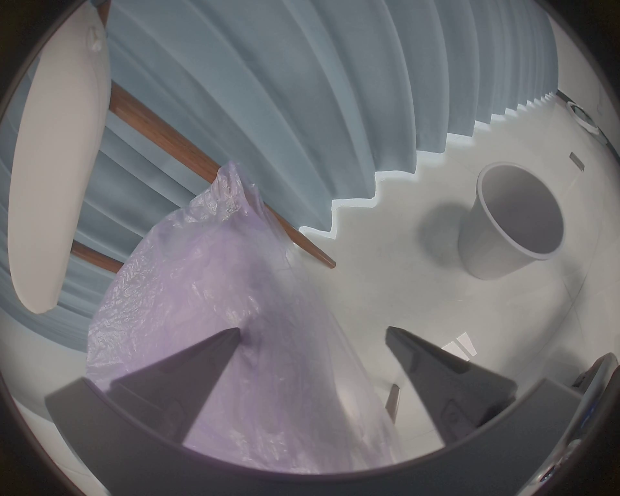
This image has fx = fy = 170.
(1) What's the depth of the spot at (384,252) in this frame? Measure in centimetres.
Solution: 50.6
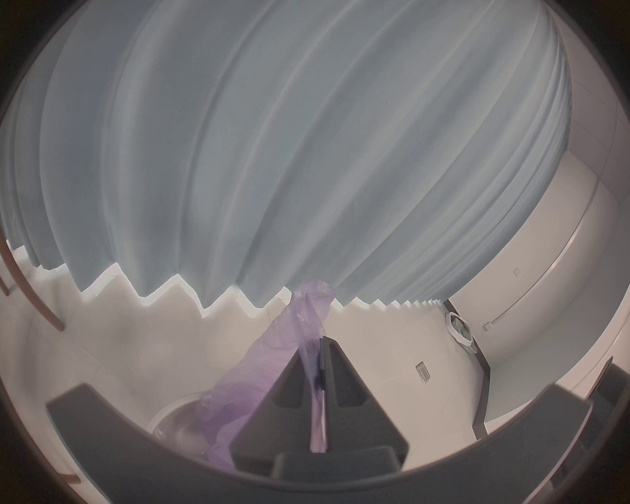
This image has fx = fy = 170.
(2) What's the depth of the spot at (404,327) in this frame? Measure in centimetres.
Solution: 94.6
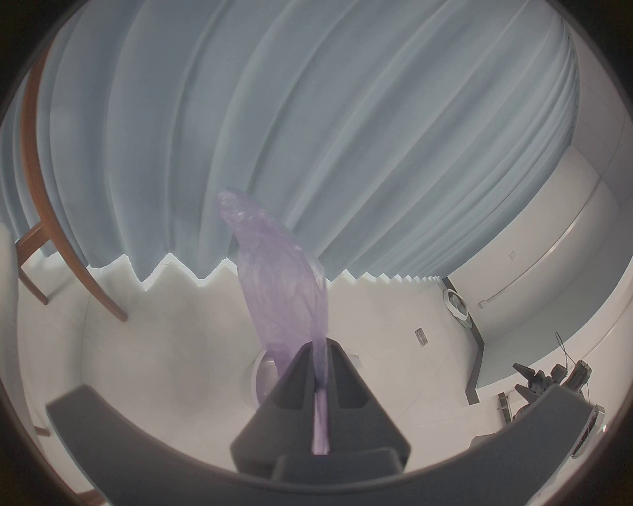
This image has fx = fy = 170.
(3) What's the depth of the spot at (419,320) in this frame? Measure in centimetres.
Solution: 107.8
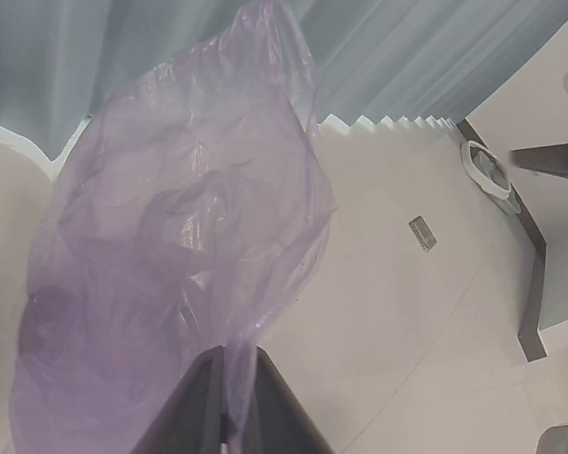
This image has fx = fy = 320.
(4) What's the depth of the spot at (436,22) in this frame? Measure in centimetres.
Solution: 76.7
